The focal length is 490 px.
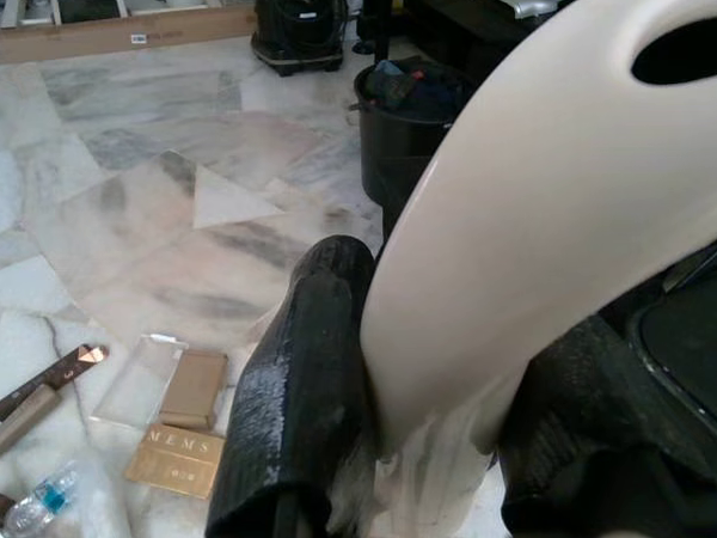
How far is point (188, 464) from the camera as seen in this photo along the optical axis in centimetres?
71.7

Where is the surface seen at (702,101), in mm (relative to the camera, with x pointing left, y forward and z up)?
(-45, 62, 22)

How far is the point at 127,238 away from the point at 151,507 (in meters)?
0.58

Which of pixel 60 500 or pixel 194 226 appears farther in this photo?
pixel 194 226

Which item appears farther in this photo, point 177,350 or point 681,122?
point 177,350

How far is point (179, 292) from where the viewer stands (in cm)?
96.0

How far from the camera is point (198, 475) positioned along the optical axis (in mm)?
709

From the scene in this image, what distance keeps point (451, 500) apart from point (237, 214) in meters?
1.08

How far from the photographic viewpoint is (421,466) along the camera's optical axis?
7.7 centimetres

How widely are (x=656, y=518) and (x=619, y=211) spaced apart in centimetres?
4.9

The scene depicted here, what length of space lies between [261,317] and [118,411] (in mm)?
283

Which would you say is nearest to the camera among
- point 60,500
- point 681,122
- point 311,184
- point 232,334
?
point 681,122

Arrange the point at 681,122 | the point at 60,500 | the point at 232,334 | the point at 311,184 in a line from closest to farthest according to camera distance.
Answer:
the point at 681,122
the point at 60,500
the point at 232,334
the point at 311,184

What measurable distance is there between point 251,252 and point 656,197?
100.5 centimetres

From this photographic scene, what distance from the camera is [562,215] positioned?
7.7 centimetres

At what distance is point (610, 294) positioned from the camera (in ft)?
0.28

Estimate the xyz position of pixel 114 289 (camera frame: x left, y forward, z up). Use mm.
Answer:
(484, 957, -41)

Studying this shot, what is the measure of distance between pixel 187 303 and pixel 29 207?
500mm

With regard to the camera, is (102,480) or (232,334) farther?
(232,334)

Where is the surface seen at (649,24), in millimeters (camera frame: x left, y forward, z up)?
(-43, 70, 36)

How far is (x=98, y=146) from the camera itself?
1.28 meters

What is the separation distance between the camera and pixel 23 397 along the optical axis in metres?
0.78

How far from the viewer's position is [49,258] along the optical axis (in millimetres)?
1006
